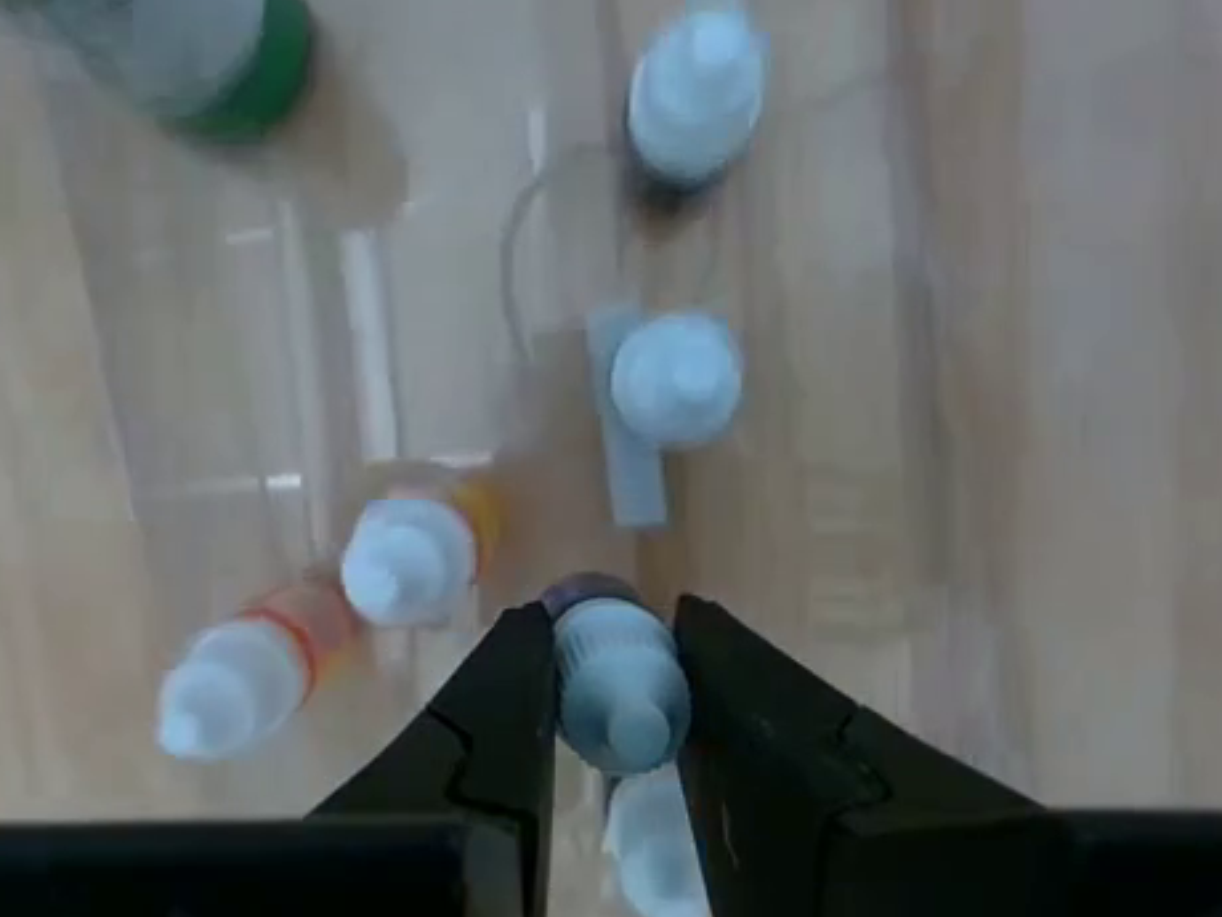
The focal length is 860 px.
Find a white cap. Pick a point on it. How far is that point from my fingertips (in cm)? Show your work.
Where the fingertips would meet: at (601, 627), depth ≈ 11.0 cm
White cap: at (678, 365), depth ≈ 11.9 cm
Ahead = object depth − fingertip depth = 11.9 − 11.0 = 0.9 cm
Right of the fingertips ≈ 1.2 cm
Down from the fingertips ≈ -3.4 cm
Distance = √(ahead² + right² + down²) = √(0.9² + 1.2² + (-3.4)²) = 3.7 cm
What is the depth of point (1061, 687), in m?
0.159
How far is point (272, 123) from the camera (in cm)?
15.5
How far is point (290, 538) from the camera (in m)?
0.167
